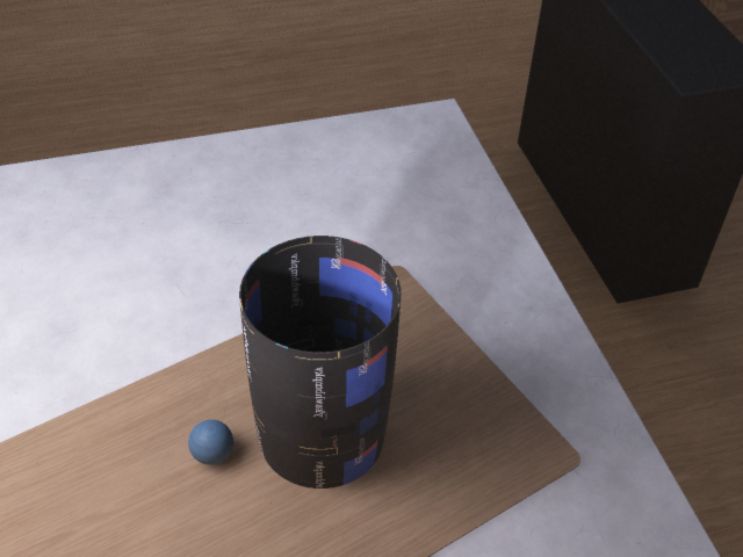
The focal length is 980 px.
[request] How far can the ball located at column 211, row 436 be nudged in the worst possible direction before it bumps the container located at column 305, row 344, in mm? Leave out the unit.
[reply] 23
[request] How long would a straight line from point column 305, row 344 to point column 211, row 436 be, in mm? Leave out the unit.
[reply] 128
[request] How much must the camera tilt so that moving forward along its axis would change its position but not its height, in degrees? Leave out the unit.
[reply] 46
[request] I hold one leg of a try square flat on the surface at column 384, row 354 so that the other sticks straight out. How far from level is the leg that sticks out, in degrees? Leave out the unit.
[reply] 1
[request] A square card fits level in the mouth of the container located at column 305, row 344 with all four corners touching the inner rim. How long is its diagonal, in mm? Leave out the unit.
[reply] 132
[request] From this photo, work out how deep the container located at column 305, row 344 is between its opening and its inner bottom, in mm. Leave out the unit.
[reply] 201
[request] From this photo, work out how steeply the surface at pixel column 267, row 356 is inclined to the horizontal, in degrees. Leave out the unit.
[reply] 90
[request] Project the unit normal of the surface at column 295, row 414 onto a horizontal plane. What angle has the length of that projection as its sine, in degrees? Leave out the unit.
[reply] 89
